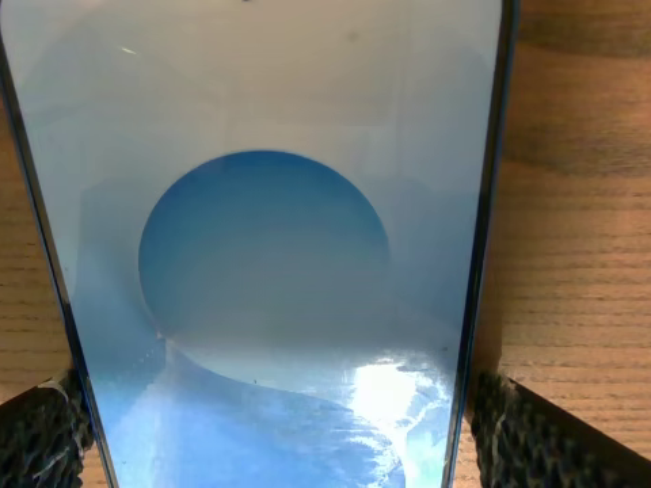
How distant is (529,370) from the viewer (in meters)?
0.100

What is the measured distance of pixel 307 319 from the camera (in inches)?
3.28

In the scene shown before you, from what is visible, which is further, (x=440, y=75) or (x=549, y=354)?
(x=549, y=354)

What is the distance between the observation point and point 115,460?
0.093 m

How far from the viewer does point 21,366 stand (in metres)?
0.088

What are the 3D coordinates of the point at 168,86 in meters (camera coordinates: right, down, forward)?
(-0.024, -0.024, 0.066)

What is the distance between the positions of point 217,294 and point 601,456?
0.065m

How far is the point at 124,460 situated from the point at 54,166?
0.065 m

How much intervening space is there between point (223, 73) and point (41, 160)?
0.034 meters

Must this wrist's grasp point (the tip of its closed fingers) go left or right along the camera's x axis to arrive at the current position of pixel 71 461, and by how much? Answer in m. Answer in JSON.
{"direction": "left", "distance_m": 0.043}

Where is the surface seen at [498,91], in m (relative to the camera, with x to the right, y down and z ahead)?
(0.027, -0.024, 0.072)

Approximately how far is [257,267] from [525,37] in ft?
0.194

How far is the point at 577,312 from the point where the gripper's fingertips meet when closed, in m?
0.064

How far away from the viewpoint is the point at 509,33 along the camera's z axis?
0.236 ft

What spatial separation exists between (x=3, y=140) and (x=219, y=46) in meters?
0.042

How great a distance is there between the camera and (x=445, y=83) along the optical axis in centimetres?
7.0

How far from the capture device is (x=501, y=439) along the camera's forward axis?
89 millimetres

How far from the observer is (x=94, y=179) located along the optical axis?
0.231ft

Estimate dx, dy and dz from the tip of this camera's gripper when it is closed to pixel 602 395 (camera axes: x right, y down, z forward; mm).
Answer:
(71, 0, 9)

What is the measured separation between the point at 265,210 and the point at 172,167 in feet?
0.055

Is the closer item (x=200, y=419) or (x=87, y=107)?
(x=87, y=107)

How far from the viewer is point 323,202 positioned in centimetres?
7.5

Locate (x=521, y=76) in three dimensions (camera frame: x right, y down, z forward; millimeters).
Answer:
(33, -28, 77)

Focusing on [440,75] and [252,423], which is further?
[252,423]
